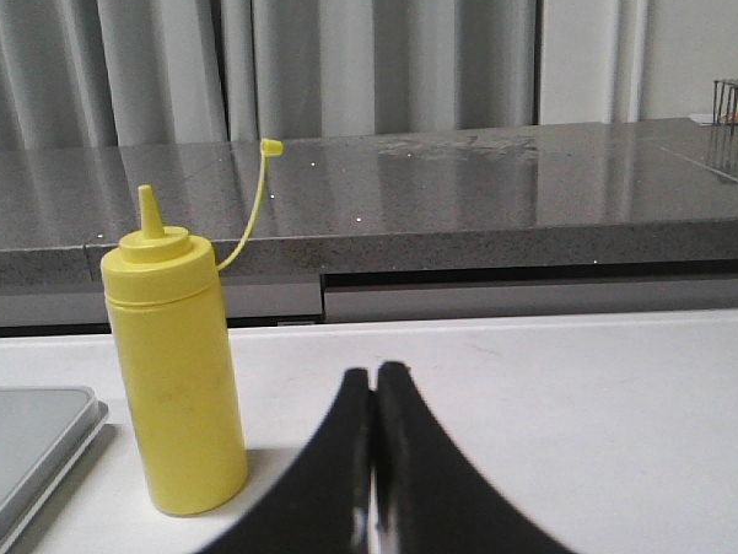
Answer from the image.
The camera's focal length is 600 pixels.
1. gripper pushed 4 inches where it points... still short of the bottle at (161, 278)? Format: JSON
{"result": true}
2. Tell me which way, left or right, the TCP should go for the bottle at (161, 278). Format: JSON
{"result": "left"}
